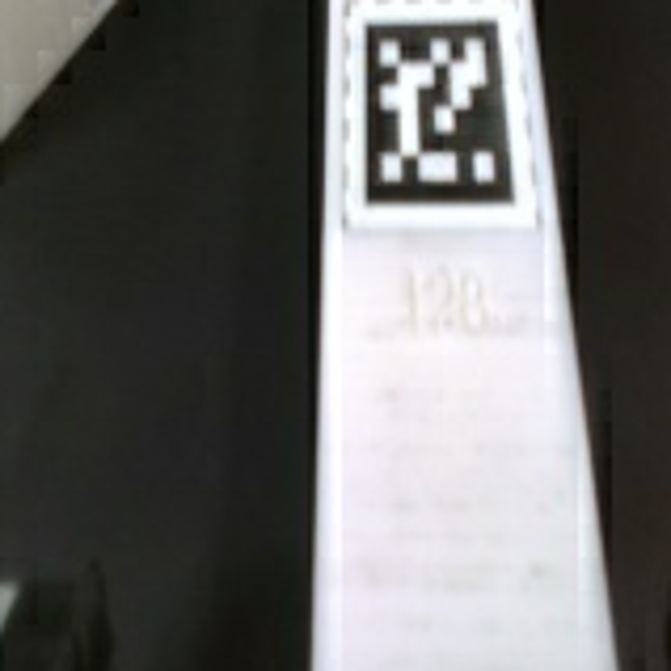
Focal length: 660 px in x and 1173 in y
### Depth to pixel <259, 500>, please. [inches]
~4.2 in.

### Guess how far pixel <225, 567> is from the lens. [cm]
~10.4 cm.

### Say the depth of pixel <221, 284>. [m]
~0.121 m.

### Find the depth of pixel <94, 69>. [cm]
~13.9 cm.

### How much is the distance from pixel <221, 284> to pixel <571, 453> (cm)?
~6.8 cm.

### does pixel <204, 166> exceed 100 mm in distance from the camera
Yes.

